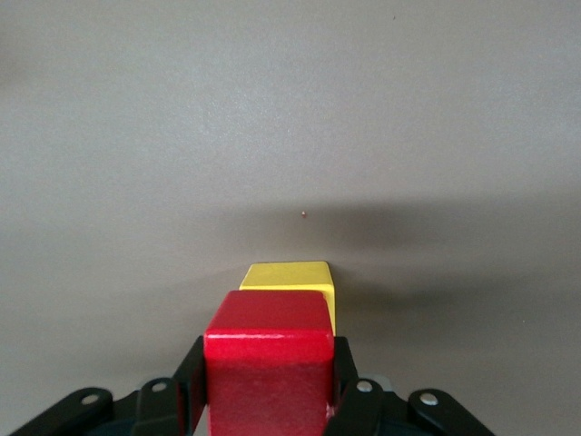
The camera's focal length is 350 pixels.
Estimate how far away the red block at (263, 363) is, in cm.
13.5
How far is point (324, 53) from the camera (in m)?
0.21
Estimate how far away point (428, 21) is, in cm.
20.3
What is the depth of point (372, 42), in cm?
20.6
